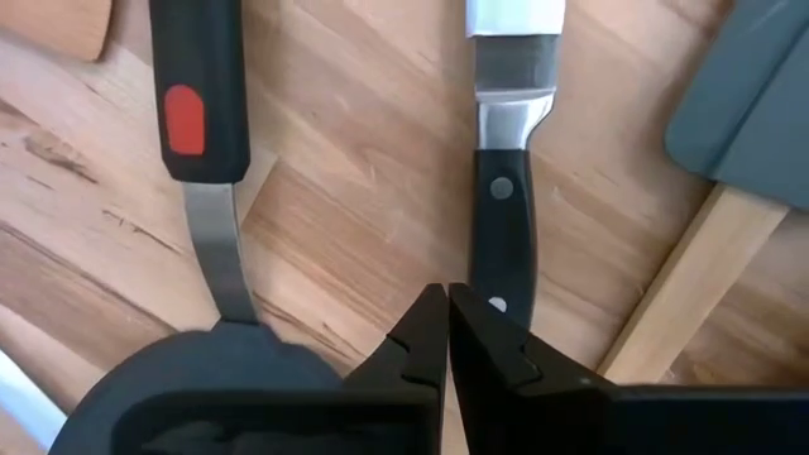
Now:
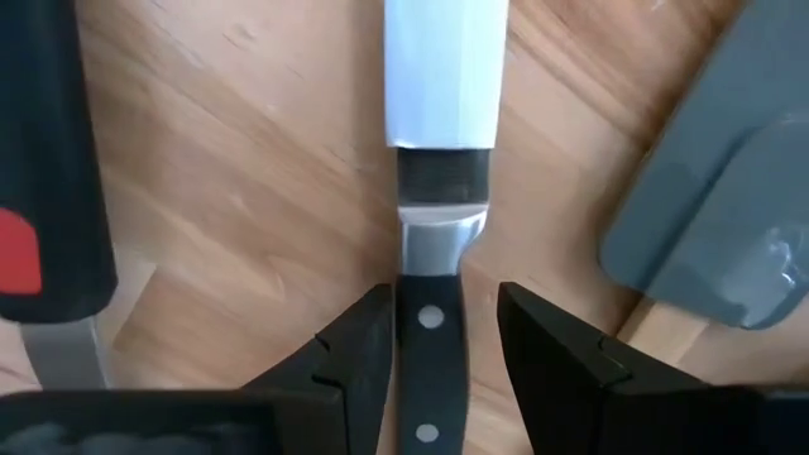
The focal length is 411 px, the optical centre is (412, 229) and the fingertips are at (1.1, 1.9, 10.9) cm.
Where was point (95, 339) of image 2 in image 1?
[232, 210]
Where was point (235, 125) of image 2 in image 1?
[344, 34]
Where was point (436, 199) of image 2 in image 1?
[509, 84]
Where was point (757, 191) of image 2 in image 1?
out of view
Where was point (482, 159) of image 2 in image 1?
[549, 46]
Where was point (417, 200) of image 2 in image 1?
[492, 86]
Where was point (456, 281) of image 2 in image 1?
[525, 156]
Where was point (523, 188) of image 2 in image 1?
[593, 83]
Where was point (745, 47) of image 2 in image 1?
out of view
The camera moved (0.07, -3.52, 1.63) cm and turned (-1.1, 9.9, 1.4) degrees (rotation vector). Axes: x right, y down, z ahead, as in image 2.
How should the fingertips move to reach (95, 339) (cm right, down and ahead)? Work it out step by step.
Same point in image 1: (232, 210)
Lens distortion: small
Corrected for the turn = (232, 210) rotated by (1.1, -9.9, -1.4) degrees = (139, 206)
Shift in y = 206 - 339 = -133 px
Pixels from centre = 206 - 229 = -23 px
Depth = (focal length * move down - pixels from centre * move ahead) / shift = (411 * (-3.52) - (-23) * 1.63) / (-133) = (-1446.72 - (-37.49)) / (-133) = -1409.23 / (-133) = 10.6 cm
Right of the camera = (x - centre x) * depth / focal length = (95 - 412) * 10.6 / 411 = -8.2 cm
Down from the camera = (y - centre y) * depth / focal length = (339 - 229) * 10.6 / 411 = 2.8 cm
From the fingertips = (right, down, depth) - fingertips = (-8.2, 2.8, 10.6) - (1.1, 1.9, 10.9) = (-9.3, 0.9, -0.3) cm
Is that point where the fingertips would close? no
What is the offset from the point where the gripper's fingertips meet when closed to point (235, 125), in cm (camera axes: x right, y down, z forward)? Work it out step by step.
Same point in image 1: (344, 34)
Lens distortion: small
Corrected for the turn = (344, 34) rotated by (1.1, -9.9, -1.4) degrees = (262, 18)
Shift in y = 18 - 125 = -107 px
Pixels from centre = 18 - 229 = -211 px
Depth = (focal length * move down - pixels from centre * move ahead) / shift = (411 * (-3.52) - (-211) * 1.63) / (-107) = (-1446.72 - (-343.93)) / (-107) = -1102.79 / (-107) = 10.3 cm
Right of the camera = (x - centre x) * depth / focal length = (235 - 412) * 10.3 / 411 = -4.4 cm
Down from the camera = (y - centre y) * depth / focal length = (125 - 229) * 10.3 / 411 = -2.6 cm
From the fingertips = (right, down, depth) - fingertips = (-4.4, -2.6, 10.3) - (1.1, 1.9, 10.9) = (-5.5, -4.5, -0.6) cm
Is that point where the fingertips would close? no
